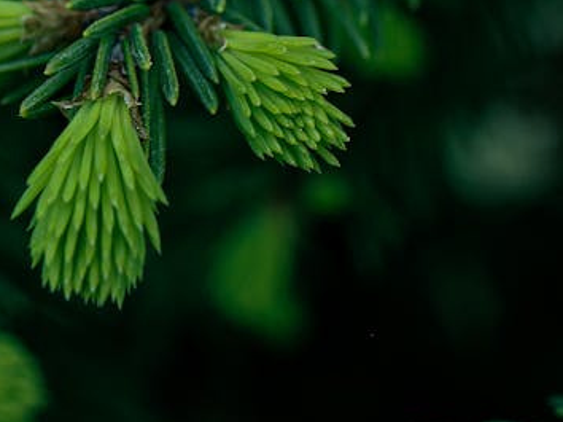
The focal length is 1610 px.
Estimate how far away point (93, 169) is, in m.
0.224
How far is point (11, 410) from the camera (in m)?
0.274
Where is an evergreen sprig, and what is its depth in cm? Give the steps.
Pixel: (94, 203)
Edges: (85, 298), (110, 82)
Apparent span = sqrt((110 - 85)**2 + (298 - 82)**2) = 217 px
Actual span ~ 3.0 cm
Distance = focal length * actual span / apparent span = 1610 * 3.0 / 217 = 22.3 cm
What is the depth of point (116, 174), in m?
0.223
